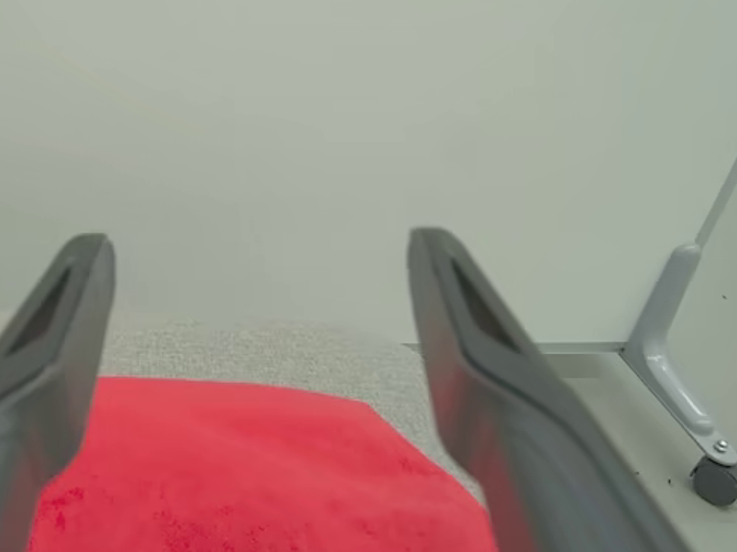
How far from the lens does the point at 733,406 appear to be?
3.892 ft

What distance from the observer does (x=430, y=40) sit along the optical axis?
714 millimetres

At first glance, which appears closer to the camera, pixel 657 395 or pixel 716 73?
pixel 716 73

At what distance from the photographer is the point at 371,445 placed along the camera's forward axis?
0.953ft

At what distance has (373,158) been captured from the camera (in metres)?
0.77

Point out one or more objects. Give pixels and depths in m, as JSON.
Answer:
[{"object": "garment", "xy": [236, 545], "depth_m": 0.235}]

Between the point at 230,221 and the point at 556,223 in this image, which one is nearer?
the point at 230,221

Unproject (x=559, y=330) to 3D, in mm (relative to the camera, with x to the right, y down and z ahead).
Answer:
(242, 69, 1045)

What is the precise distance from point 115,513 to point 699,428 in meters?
0.92

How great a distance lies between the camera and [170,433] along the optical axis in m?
0.27

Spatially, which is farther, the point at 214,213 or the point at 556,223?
the point at 556,223

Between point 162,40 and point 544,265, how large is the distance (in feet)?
1.81

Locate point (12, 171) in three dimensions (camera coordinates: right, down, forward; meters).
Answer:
(-0.326, -0.093, 0.632)

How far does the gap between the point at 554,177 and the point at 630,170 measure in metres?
0.10

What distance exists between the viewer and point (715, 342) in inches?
52.48

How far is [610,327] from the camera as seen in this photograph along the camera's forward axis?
1079 mm

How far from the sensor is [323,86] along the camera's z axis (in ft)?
2.30

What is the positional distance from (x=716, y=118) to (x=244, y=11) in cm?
58.1
